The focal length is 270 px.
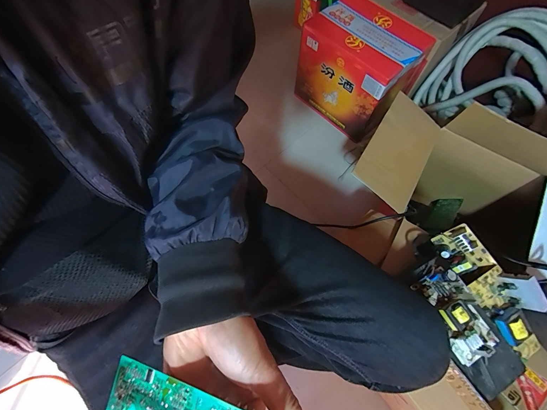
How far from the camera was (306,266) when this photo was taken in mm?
351

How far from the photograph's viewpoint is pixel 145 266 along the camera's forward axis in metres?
0.310

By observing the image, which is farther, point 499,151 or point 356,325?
point 499,151

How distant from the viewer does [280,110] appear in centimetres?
103.6

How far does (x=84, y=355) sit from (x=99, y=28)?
37.0 centimetres

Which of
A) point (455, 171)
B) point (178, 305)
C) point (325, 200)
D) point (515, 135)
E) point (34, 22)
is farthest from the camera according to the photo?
point (325, 200)

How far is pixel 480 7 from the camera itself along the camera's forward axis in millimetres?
815

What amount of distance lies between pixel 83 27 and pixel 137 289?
0.256 meters

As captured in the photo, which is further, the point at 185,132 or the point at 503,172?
the point at 503,172

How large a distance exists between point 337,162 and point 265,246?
0.668 metres

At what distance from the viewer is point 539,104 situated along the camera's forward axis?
798 mm

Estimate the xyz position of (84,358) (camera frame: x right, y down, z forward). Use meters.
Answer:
(-0.235, 0.191, 0.341)

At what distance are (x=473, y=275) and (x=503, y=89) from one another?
78.9 cm

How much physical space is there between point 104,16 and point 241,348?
0.771 feet

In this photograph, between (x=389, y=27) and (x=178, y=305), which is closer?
(x=178, y=305)

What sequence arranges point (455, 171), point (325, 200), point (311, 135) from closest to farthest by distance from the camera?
point (455, 171) → point (325, 200) → point (311, 135)

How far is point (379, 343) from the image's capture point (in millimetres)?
318

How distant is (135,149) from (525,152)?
0.735 m

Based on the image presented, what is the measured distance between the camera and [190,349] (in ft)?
0.737

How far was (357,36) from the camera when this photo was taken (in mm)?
778

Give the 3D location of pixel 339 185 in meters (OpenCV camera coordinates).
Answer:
(0.225, -0.066, 0.925)

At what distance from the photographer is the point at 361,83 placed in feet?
2.608

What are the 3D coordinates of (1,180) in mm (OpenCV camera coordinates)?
(-174, -16, 173)
